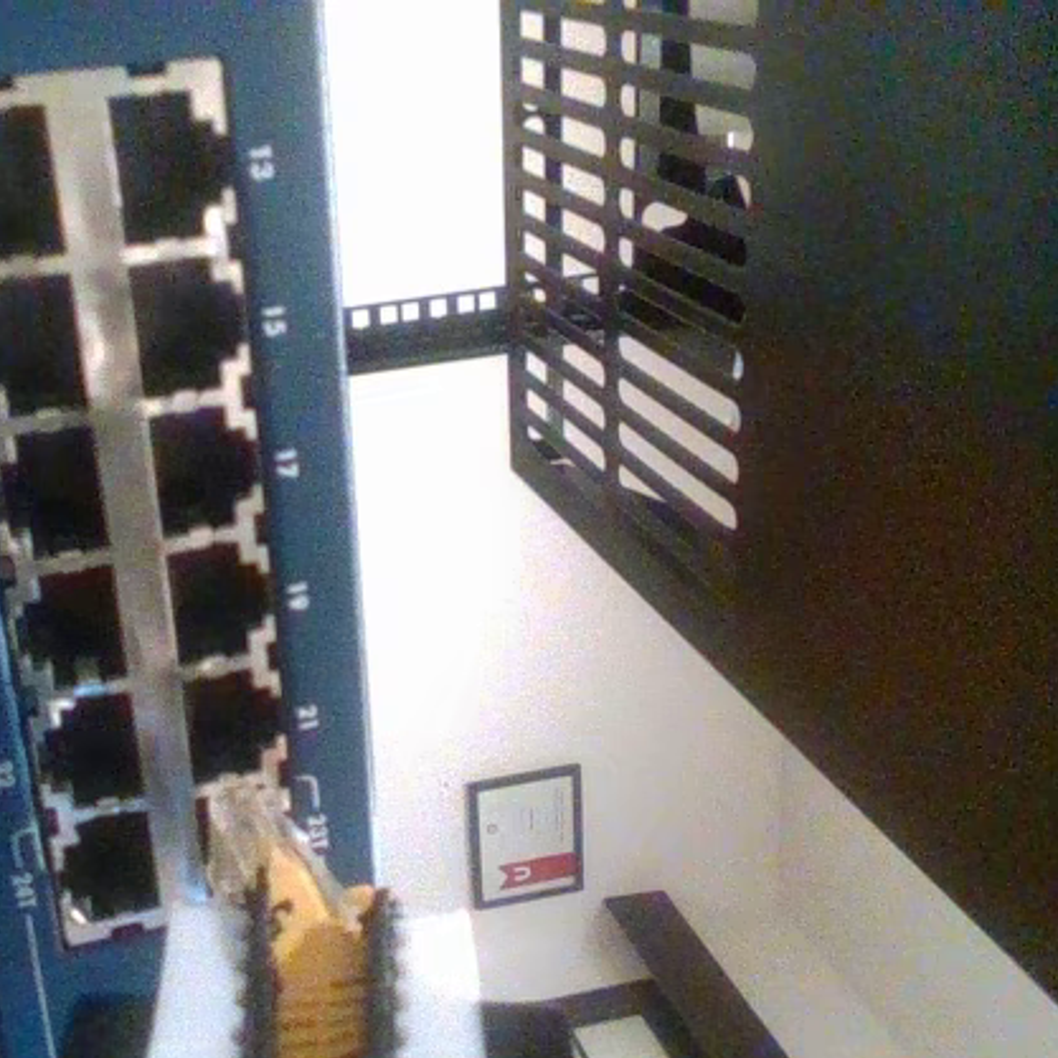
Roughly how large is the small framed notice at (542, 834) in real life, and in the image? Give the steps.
Physical span ≈ 30.5 cm
Edges: (471, 838), (583, 833)
Span in pixels = sqrt((583 - 471)^2 + (838 - 833)^2) = 112 px
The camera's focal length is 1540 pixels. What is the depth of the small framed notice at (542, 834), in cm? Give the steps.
Distance = focal length * physical span / span in pixels = 1540 * 30.5 / 112 = 419.4 cm
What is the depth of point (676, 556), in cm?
45.8
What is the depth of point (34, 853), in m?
0.154
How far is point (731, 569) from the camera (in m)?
0.419
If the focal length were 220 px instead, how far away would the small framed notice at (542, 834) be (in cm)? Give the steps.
Distance = focal length * physical span / span in pixels = 220 * 30.5 / 112 = 59.9 cm
